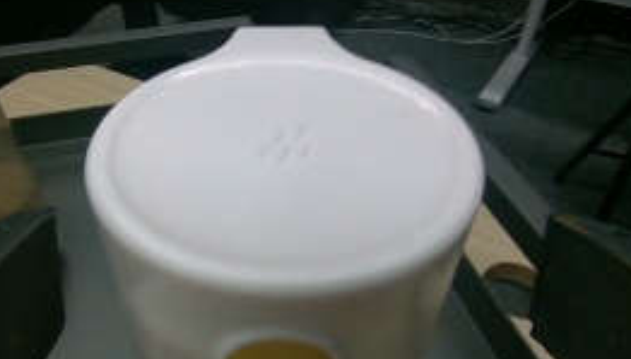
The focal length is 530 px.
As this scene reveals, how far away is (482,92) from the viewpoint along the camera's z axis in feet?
6.842

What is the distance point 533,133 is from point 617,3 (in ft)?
2.278

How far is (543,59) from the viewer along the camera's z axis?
2407 millimetres

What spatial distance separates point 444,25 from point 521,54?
412 millimetres

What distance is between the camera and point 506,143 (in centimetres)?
189.3

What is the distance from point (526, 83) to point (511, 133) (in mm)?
404

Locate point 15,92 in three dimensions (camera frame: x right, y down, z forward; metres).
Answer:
(-0.309, -0.090, 0.508)

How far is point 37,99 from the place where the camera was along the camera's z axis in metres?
0.500

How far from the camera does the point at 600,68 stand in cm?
236.2

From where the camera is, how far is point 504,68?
88.23 inches

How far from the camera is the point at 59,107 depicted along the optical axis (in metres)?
0.493

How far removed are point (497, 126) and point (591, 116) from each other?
14.40 inches

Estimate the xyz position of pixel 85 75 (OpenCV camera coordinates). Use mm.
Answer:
(-248, -112, 542)

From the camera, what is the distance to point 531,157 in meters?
1.834

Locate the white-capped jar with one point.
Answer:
[287, 206]
